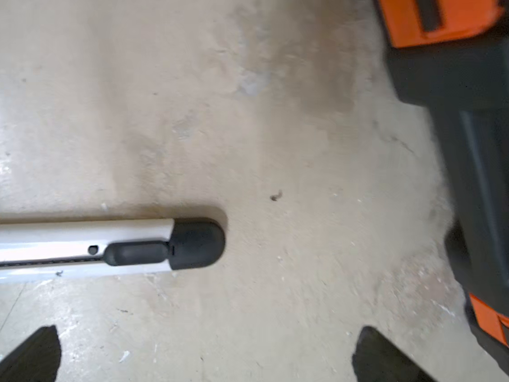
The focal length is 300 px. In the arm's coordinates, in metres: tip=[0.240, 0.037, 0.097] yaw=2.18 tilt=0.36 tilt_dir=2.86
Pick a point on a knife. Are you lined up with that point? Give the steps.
Knife: pixel (48, 252)
Going straight down, the gripper lands at: (173, 244)
Gap right in the picture ≈ -0.061 m
Gap up in the picture ≈ 0.002 m
Picture right, in the arm's axes = (cos(yaw), sin(yaw)) = (cos(2.18), sin(2.18)) = (-0.572, 0.820)
Picture up, in the arm's axes = (-sin(yaw), cos(yaw)) = (-0.820, -0.572)
Move = gap right · picture right + gap up · picture up = -0.061 · (-0.572, 0.820) + 0.002 · (-0.820, -0.572) = (0.033, -0.051) m
New position = tip + move = (0.240, 0.037) + (0.033, -0.051) = (0.273, -0.014) m
Length of the move = √(0.033² + (-0.051)²) = 0.061 m
Lined up (within 0.02 m)? 0.061 ≥ 0.02, so no
